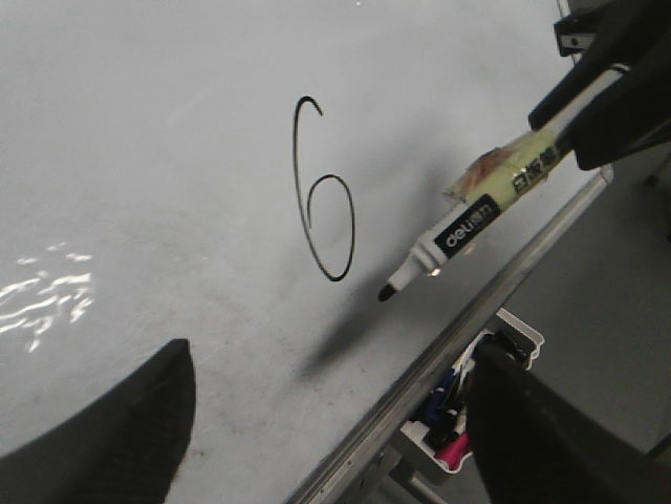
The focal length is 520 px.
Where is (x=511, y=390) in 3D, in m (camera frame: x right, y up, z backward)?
(0.031, -0.028, -0.093)

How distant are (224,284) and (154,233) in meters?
0.036

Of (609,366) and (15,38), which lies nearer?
(15,38)

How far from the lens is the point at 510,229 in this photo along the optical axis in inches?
15.76

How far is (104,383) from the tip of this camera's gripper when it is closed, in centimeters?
10.0

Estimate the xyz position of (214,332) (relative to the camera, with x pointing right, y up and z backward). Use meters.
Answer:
(-0.049, -0.040, -0.207)

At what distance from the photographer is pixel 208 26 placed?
0.221 meters

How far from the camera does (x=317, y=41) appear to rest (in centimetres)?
26.5

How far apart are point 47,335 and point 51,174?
2.05 inches

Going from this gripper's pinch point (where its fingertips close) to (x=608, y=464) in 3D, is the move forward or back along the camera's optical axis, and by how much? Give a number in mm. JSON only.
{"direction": "back", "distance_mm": 45}

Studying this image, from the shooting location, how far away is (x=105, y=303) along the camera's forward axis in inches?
7.05

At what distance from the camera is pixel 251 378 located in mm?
217

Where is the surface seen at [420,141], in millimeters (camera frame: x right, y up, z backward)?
(52, 55, -318)

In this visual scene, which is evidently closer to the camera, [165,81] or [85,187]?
[85,187]

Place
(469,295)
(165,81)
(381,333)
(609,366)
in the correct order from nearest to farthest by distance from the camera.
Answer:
(165,81) < (381,333) < (469,295) < (609,366)

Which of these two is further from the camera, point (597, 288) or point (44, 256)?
point (597, 288)

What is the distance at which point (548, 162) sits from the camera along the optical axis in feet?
0.641

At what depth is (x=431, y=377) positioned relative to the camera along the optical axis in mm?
301

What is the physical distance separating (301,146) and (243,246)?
0.060 meters

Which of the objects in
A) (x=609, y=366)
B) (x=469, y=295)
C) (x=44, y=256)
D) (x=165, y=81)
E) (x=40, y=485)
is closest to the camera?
(x=40, y=485)

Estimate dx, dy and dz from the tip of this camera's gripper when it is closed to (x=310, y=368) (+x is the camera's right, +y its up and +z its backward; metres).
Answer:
(-0.011, -0.030, -0.123)

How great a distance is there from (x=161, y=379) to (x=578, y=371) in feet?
4.915

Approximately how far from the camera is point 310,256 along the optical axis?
0.247 m

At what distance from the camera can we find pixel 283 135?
24.3 cm

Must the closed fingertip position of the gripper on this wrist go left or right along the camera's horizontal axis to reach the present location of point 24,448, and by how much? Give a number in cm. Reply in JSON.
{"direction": "left", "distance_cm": 4.2}

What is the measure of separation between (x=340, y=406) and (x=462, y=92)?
0.226 m

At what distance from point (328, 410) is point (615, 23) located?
0.218 m
